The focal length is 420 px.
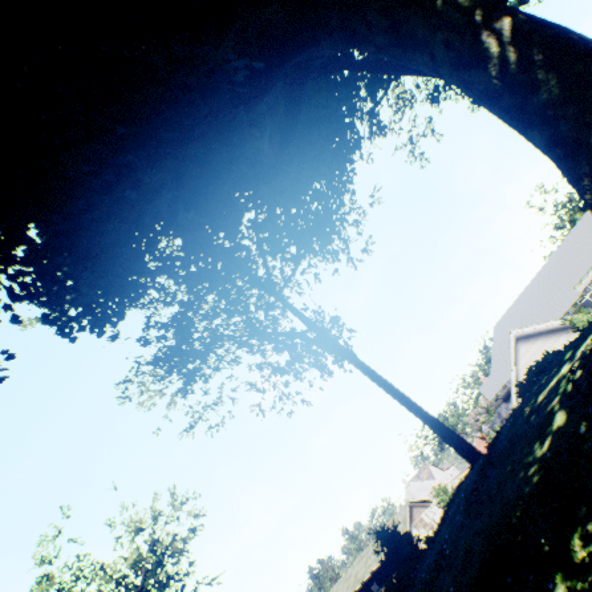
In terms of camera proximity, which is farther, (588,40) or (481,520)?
(481,520)

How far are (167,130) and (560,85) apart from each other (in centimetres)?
716

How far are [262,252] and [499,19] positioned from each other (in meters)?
14.1

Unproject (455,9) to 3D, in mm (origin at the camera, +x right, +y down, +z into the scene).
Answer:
(3201, -5613, 8868)

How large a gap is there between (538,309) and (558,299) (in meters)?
9.20

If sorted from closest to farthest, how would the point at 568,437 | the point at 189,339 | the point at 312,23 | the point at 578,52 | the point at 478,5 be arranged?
the point at 568,437 < the point at 578,52 < the point at 478,5 < the point at 312,23 < the point at 189,339

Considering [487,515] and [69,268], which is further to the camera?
[69,268]

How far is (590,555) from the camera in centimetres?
459

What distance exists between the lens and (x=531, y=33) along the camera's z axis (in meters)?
7.96

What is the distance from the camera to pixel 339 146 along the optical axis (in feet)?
60.9

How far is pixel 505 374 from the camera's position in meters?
33.7

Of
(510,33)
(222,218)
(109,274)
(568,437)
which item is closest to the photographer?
(568,437)

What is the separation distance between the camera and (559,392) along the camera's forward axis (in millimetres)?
7928

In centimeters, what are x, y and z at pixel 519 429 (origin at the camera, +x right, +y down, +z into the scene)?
(515, 310, 917)

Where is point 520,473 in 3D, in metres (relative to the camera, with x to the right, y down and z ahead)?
(4.39, 3.48, 7.69)

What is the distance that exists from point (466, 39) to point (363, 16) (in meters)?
2.79

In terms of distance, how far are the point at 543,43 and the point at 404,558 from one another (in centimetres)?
2485

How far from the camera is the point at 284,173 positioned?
941 inches

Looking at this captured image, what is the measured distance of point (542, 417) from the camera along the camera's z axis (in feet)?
26.5

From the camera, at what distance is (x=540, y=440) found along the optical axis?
24.9 feet

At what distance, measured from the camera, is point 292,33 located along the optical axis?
37.9ft

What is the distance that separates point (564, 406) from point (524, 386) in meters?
9.23

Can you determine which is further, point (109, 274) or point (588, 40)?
point (109, 274)
